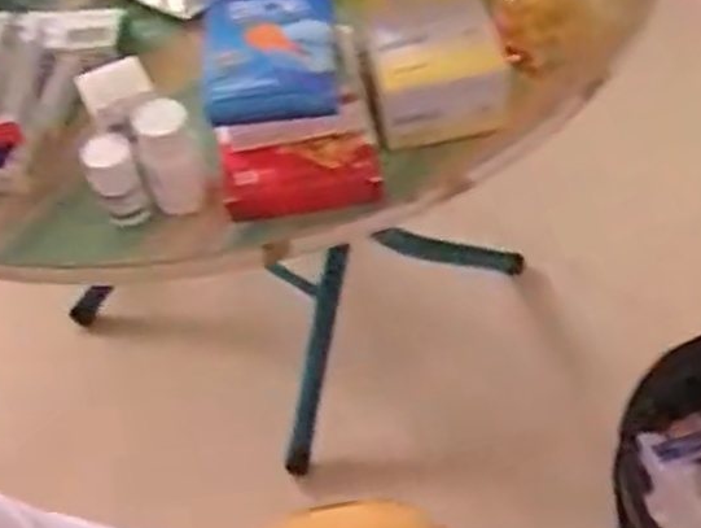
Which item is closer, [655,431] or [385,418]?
[655,431]

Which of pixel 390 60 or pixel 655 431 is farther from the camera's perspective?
pixel 655 431

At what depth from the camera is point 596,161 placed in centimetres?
133.5

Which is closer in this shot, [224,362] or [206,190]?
[206,190]

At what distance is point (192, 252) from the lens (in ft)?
1.679

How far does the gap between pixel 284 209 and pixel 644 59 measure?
85.9 centimetres

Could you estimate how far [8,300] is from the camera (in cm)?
105.7

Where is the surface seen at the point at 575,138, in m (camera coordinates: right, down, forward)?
(0.308, -0.172, 1.304)

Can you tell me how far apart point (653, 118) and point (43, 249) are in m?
0.988

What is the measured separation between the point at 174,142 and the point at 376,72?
11.3 centimetres

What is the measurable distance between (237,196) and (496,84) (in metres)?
0.153

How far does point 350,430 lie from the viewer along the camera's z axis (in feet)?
3.116

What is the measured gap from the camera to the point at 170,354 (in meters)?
1.060

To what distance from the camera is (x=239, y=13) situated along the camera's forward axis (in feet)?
1.750

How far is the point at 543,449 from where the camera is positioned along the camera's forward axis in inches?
37.32

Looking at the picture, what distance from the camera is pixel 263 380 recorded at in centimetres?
103.9

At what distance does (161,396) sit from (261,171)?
1.971 feet

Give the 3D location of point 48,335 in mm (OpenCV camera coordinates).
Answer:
(-334, 79, 1065)

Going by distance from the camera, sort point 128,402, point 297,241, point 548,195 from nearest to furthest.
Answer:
point 297,241
point 128,402
point 548,195

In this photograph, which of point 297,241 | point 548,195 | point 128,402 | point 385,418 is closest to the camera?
point 297,241

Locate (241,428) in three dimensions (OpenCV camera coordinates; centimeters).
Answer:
(-11.9, 18.0, 104.7)

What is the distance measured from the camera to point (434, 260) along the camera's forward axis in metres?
0.983

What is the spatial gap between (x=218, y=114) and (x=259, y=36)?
0.047 meters
